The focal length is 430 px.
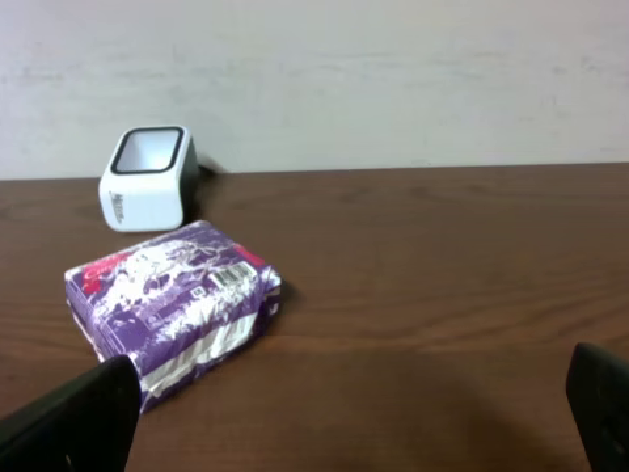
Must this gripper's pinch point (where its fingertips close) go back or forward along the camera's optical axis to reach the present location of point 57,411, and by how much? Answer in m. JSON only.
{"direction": "back", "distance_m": 0.023}

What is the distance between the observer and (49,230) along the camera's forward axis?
513 millimetres

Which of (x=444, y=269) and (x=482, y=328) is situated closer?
(x=482, y=328)

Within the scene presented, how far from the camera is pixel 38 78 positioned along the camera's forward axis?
1.880ft

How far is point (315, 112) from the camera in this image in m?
0.571

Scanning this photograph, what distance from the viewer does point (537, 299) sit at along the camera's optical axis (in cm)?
34.5

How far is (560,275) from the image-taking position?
0.370m

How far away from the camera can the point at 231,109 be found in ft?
1.890

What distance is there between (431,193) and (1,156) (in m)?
0.604

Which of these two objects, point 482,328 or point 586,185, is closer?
point 482,328

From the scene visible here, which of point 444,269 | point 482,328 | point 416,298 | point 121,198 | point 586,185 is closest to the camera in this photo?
point 482,328

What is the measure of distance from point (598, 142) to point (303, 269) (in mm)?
468

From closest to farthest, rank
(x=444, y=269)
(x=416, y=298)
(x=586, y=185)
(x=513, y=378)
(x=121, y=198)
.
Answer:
(x=513, y=378) < (x=416, y=298) < (x=444, y=269) < (x=121, y=198) < (x=586, y=185)

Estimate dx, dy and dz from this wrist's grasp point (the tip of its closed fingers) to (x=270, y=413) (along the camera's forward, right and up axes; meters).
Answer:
(0.183, -0.034, -0.080)

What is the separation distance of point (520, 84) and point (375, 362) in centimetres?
43.3

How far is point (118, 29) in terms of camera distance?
0.536m

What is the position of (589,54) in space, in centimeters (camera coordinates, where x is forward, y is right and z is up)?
(51.0, 34.9, 23.0)

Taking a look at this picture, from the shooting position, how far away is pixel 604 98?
1.759ft

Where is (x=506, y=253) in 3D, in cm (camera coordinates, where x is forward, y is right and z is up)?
(40.6, 19.0, -1.8)

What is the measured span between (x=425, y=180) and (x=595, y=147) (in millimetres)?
253

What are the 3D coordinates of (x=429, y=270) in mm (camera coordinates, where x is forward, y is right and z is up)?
(393, 108, -33)

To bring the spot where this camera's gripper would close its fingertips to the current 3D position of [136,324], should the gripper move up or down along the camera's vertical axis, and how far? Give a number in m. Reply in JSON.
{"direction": "down", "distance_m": 0.021}

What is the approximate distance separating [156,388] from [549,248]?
14.54 inches

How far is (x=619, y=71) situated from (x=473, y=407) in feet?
1.649

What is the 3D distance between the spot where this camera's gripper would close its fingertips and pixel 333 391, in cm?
20.5

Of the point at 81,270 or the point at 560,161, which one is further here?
the point at 560,161

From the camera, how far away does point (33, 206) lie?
573mm
